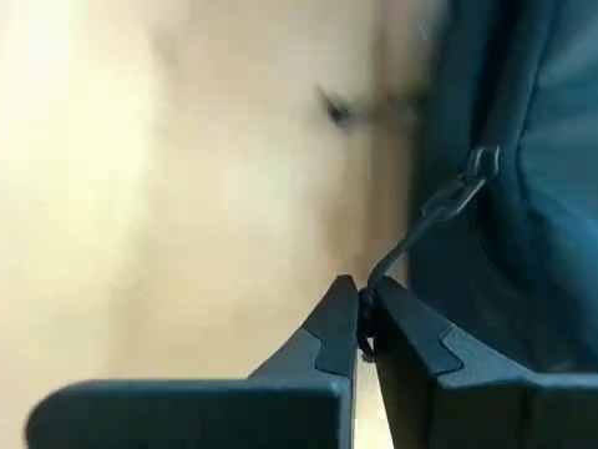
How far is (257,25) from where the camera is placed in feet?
0.573

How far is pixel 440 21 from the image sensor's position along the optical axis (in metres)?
0.224

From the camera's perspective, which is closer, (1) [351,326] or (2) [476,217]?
(1) [351,326]

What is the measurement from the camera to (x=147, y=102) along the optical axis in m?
0.149

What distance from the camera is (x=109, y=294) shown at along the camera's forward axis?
0.130 meters

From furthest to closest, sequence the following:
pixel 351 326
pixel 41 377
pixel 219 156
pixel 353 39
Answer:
pixel 353 39 > pixel 219 156 > pixel 41 377 > pixel 351 326

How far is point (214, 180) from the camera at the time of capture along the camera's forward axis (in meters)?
0.152

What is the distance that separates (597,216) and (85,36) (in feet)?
0.698

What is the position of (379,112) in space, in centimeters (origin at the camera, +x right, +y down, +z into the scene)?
(3.9, -5.3, 19.2)

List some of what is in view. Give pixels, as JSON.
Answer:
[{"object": "thin zipper pull cord", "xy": [409, 243]}]

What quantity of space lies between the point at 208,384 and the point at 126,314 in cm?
10.7

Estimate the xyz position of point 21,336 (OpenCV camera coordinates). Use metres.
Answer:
(-0.079, 0.032, 0.120)

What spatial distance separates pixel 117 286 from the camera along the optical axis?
0.433 feet

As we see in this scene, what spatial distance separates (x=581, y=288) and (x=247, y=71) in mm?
161

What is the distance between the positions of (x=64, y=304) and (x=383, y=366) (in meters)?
0.097

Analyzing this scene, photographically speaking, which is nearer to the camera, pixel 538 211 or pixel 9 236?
pixel 9 236

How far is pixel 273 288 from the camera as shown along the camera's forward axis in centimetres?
15.1

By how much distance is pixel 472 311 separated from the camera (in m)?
0.170
